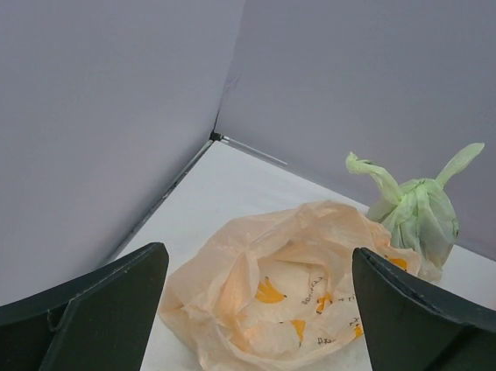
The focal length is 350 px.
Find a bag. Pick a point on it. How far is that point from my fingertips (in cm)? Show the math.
Where the fingertips would meet: at (258, 253), depth ≈ 14.9 cm
Bag: at (263, 304), depth ≈ 57.0 cm
Ahead = object depth - fingertip depth = 57.0 - 14.9 = 42.1 cm
Right of the fingertips ≈ -0.6 cm
Down from the fingertips ≈ 13.2 cm
Straight-line distance = √(ahead² + right² + down²) = √(42.1² + (-0.6)² + 13.2²) = 44.1 cm
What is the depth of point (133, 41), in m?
0.39
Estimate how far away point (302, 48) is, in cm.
74.1
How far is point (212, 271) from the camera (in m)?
0.47
